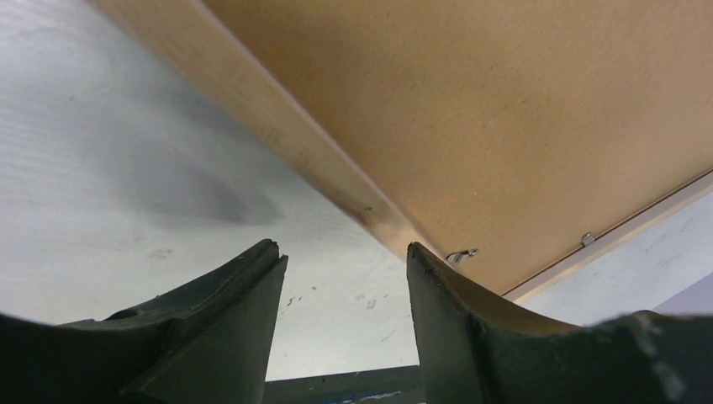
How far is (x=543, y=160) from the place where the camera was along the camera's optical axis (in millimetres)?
183

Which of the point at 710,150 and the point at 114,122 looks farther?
the point at 710,150

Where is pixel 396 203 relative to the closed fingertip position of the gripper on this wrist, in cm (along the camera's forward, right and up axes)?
(1.9, 2.4, 1.8)

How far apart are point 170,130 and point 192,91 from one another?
0.051 feet

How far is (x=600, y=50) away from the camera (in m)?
0.144

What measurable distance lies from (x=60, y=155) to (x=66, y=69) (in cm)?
2.8

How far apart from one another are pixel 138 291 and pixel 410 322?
0.206 meters

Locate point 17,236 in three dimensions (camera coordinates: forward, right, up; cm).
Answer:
(12.2, -11.5, -1.0)

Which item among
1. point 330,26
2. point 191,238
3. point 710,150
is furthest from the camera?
point 710,150

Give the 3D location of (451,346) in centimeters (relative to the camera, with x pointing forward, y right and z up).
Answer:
(7.7, 2.1, -3.0)

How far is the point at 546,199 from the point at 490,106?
0.093 metres

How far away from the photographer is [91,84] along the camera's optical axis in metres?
0.098

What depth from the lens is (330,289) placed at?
0.217m

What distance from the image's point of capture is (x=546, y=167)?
7.39 inches

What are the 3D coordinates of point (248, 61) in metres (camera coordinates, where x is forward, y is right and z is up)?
(0.093, -0.027, 0.037)

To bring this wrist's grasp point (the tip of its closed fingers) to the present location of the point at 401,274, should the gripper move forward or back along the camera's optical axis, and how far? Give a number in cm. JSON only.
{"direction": "forward", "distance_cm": 8.5}

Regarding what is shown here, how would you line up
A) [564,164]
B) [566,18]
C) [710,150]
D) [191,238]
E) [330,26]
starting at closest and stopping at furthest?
[330,26], [566,18], [191,238], [564,164], [710,150]

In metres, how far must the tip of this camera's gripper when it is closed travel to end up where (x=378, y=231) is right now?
0.019

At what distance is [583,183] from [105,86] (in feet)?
0.765

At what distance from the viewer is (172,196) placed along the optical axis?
0.435ft

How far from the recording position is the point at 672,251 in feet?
1.373

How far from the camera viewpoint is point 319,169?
0.412ft

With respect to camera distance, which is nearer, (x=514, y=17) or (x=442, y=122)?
(x=514, y=17)

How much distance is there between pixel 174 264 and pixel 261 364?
6.7cm

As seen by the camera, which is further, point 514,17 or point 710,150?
point 710,150

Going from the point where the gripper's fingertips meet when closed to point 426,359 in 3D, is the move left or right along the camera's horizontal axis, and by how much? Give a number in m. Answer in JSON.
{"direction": "right", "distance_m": 0.026}

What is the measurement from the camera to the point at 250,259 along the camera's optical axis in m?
0.117
